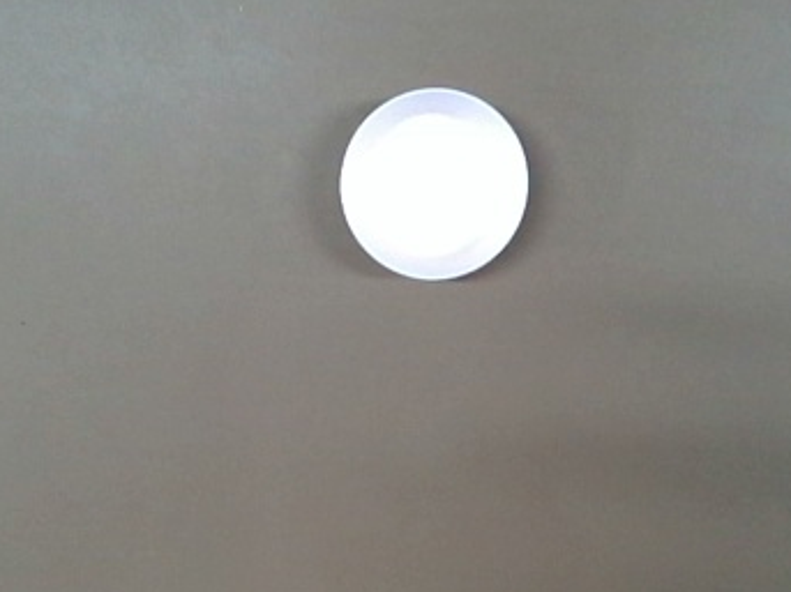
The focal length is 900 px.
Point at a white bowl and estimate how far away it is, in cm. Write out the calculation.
Pixel: (437, 162)
Opposite edges: (433, 88), (433, 279)
Apparent size = 279 − 88 = 191 px
Physical size ≈ 12.5 cm
Depth = focal length × physical size ÷ apparent size = 900 × 12.5 ÷ 191 = 58.9 cm
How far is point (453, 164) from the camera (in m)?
0.60
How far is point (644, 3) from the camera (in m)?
0.58
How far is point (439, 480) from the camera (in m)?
0.67
